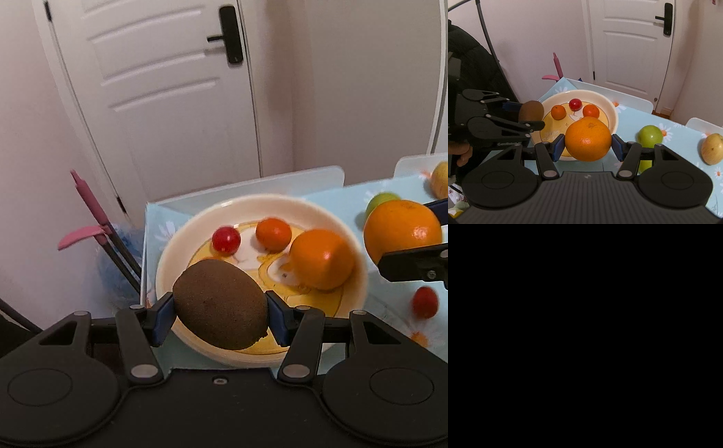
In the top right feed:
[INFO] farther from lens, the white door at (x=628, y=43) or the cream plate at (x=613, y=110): the white door
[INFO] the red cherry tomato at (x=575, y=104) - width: 0.03 metres
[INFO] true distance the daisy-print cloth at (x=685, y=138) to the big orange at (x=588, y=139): 0.27 metres
